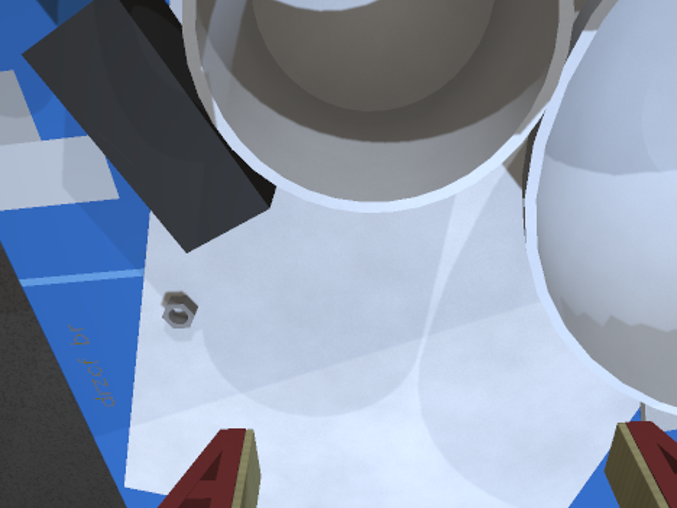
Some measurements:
1. The nut at [180, 319] is how far from the camera? A rough figure will do. Reply in plain English.
Close to 27 centimetres.
2. So how far away from us is the mug at [376, 77] in this picture? A rough figure will do. Reply in plain English.
The mug at [376, 77] sits about 21 centimetres away.
3. State how much farther from the camera the surface at [518, 307] is than the surface at [666, 99]. A rough figure will do. Reply in plain English.
5 centimetres, approximately.
4. what depth is the surface at [590, 199] at
A rough figure will do. Reply in plain English.
That's 21 centimetres.
5. Find the distance between the block at [149, 112] and the camera. A rough figure will do. Reply in plain English.
19 centimetres, roughly.
6. Looking at this photo, would you say the surface at [15, 368] is nearer to the camera than the surface at [356, 38]?
No.
7. Distance of the mug at [376, 77] relative to the nut at [180, 319]? A rough figure will do. Reply in plain English.
14 centimetres
